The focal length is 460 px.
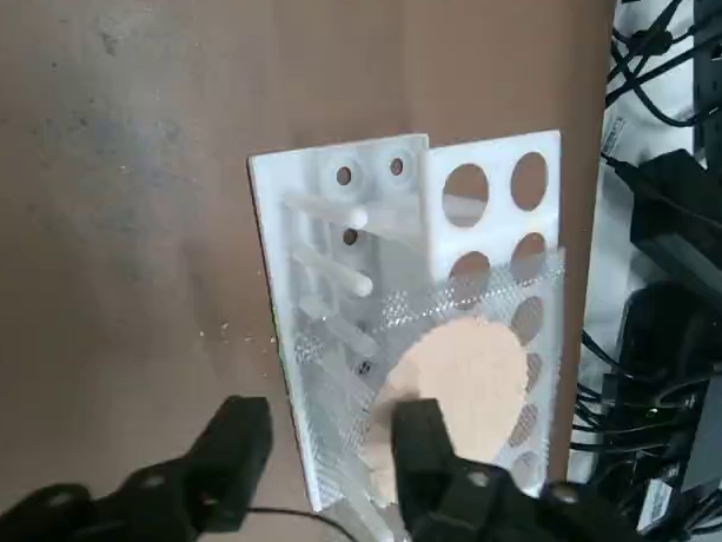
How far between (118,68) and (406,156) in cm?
14.4

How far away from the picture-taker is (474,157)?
16.0 centimetres

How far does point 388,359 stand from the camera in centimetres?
17.1

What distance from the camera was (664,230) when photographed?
0.347 metres

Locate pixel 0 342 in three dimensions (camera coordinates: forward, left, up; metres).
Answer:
(0.187, 0.148, -0.029)

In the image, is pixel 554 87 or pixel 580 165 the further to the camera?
pixel 580 165

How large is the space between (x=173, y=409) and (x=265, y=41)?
183 mm

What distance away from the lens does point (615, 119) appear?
35.5 cm

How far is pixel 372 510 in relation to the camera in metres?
0.232

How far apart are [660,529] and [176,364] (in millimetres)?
547

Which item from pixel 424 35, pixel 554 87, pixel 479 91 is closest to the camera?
pixel 424 35

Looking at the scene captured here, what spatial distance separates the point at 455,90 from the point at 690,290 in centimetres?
29.5

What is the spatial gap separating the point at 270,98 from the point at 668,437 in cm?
44.4

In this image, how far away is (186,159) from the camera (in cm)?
20.3

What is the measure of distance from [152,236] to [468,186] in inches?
7.28

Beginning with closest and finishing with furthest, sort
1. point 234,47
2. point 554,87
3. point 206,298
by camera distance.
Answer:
1. point 234,47
2. point 206,298
3. point 554,87

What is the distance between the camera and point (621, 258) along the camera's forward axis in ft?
1.351

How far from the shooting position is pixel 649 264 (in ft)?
1.429

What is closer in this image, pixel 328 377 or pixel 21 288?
pixel 21 288

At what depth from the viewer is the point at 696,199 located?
35.7cm

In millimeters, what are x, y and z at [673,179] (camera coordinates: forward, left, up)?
(360, -249, 73)

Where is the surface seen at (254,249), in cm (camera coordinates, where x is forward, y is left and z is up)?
(23.0, 5.3, 1.1)

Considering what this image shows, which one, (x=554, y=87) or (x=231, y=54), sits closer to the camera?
(x=231, y=54)
